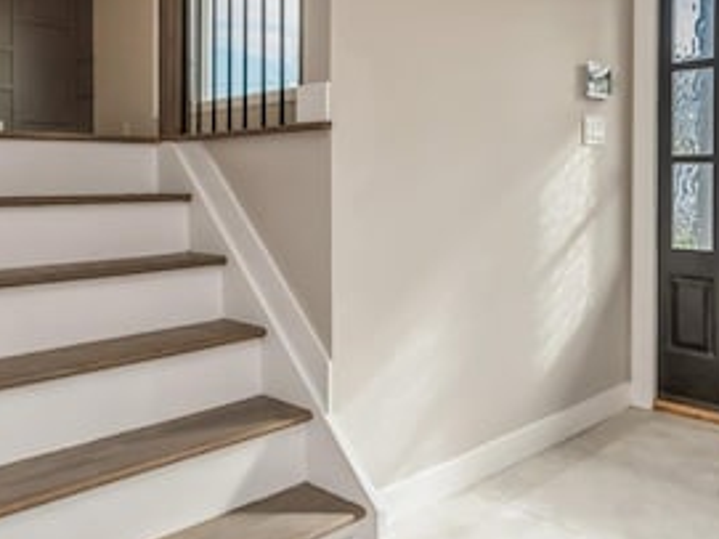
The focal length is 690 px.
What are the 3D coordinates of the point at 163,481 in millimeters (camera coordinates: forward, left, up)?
(1807, 464, -500)

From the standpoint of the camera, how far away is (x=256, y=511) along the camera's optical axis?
76.5 inches

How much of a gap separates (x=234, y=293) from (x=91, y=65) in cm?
400

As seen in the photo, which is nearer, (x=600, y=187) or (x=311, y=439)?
(x=311, y=439)

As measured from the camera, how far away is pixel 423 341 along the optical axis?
7.55ft

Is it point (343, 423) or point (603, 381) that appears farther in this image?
point (603, 381)

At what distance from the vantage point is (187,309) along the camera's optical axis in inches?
89.0

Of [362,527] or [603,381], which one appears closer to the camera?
[362,527]

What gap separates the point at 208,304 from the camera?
7.57 ft

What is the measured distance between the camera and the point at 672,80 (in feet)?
9.74

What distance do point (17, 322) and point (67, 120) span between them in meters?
4.03

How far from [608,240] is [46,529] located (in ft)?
7.82

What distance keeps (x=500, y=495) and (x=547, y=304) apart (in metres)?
0.76

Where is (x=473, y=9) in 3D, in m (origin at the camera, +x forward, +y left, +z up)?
(2.30, -0.41, 0.92)

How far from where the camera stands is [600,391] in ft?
10.1

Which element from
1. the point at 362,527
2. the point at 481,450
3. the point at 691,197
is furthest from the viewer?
the point at 691,197

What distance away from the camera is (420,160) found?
7.27 feet

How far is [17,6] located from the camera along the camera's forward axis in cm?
518

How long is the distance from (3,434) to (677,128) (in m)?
2.79

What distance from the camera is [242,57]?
2645 mm

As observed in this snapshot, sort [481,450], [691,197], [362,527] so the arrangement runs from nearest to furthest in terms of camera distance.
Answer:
[362,527] < [481,450] < [691,197]

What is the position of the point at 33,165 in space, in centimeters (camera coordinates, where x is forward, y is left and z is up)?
(248, 112, 38)

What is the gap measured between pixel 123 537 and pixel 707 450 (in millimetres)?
2121
